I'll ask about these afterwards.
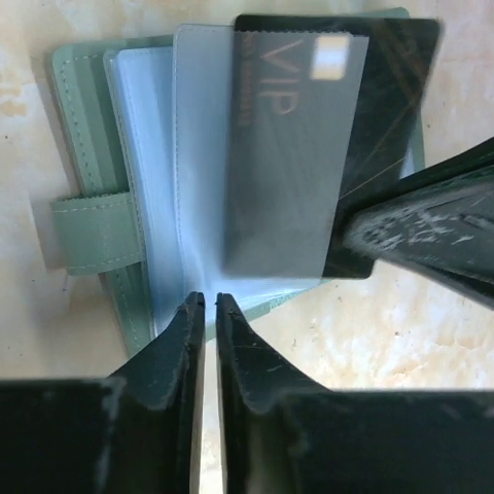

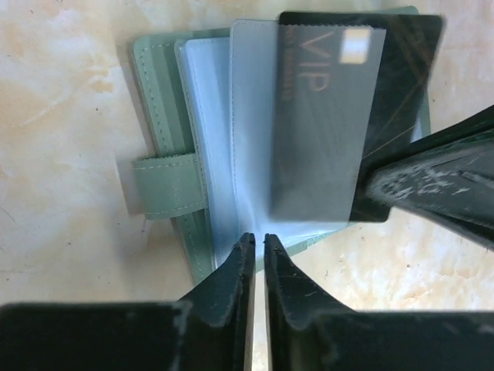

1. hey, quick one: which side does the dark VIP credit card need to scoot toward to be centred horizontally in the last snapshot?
left
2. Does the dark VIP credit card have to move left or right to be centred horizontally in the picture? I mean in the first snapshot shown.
left
